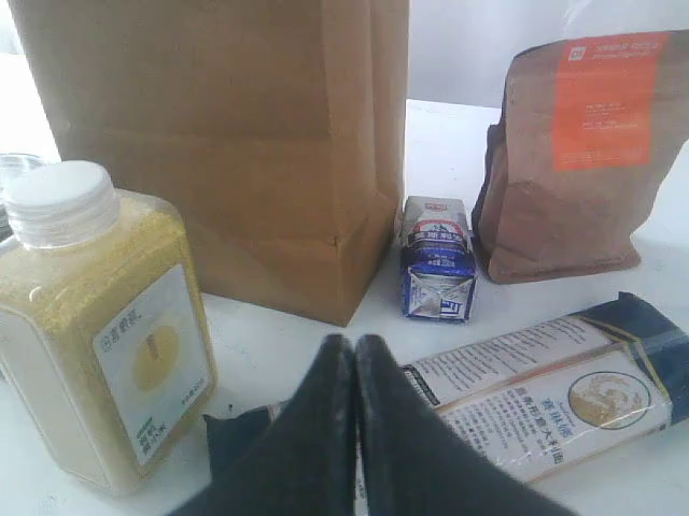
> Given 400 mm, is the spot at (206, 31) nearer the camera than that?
yes
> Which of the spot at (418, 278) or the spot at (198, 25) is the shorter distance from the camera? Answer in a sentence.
For the spot at (418, 278) versus the spot at (198, 25), closer to the camera is the spot at (198, 25).
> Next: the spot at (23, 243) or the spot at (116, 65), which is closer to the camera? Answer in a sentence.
Comparing the spot at (23, 243) and the spot at (116, 65), the smaller distance from the camera belongs to the spot at (23, 243).
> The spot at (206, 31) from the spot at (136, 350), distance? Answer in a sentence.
The spot at (136, 350) lies at a distance from the spot at (206, 31) of about 160 mm.
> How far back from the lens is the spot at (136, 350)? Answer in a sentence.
The image puts the spot at (136, 350) at a depth of 248 mm.
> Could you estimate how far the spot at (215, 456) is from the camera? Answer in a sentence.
The camera sees the spot at (215, 456) at a depth of 272 mm.
